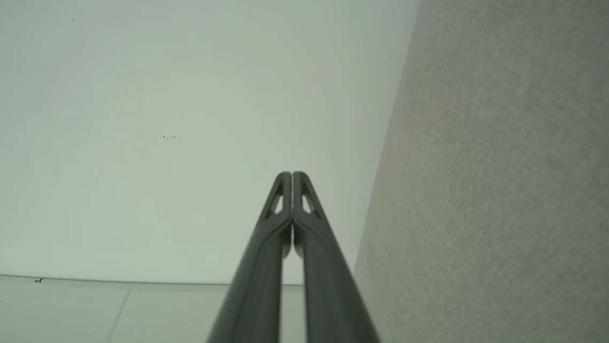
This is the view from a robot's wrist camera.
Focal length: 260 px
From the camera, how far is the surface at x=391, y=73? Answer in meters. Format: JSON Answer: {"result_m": 0.583}
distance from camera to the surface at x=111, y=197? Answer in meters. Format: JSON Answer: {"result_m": 0.796}
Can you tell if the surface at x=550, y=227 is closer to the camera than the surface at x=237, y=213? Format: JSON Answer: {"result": true}
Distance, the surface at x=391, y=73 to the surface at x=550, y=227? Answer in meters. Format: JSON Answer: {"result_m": 0.501}
